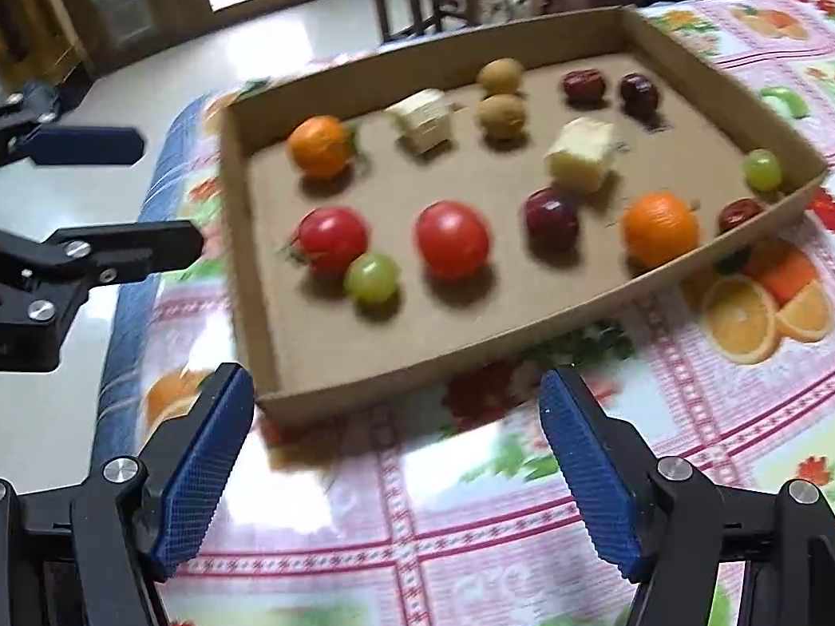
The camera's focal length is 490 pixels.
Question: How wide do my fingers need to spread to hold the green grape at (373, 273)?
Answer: The span of the green grape at (373, 273) from edge to edge is 2.3 centimetres.

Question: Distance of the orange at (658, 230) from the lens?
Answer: From where the picture was taken, the orange at (658, 230) is about 18.6 centimetres away.

